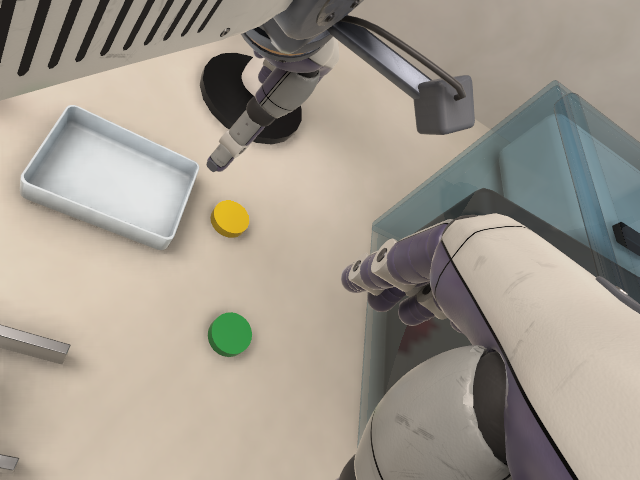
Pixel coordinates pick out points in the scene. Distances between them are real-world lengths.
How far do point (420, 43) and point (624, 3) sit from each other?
74.4 cm

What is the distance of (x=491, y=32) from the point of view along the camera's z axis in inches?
73.43

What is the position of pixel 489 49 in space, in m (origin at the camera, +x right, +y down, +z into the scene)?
(0.704, -0.791, 1.924)

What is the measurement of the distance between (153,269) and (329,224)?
0.295 m

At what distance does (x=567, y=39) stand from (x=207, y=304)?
1917mm

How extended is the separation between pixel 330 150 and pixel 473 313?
751 millimetres

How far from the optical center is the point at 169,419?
1.624 feet

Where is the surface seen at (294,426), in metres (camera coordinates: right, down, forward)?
(-0.031, 0.227, 0.565)

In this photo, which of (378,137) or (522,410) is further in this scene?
(378,137)

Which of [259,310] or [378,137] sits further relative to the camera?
[378,137]

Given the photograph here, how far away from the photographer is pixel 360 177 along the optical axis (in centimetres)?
84.6

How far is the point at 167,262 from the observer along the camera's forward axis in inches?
22.61

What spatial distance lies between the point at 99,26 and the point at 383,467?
11.6 cm

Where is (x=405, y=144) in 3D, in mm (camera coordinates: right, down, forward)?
(179, -200, 972)

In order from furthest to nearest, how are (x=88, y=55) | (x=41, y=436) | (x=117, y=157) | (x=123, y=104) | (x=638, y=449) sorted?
(x=123, y=104)
(x=117, y=157)
(x=41, y=436)
(x=88, y=55)
(x=638, y=449)

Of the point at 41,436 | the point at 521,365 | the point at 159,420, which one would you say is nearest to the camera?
the point at 521,365

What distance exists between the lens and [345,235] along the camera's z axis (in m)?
0.758

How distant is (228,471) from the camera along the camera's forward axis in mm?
502

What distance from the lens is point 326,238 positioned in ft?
2.405

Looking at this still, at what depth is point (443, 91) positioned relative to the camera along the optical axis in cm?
22.0

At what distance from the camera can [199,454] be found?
1.624ft

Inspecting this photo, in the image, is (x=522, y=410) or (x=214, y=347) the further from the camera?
(x=214, y=347)

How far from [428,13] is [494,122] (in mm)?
653
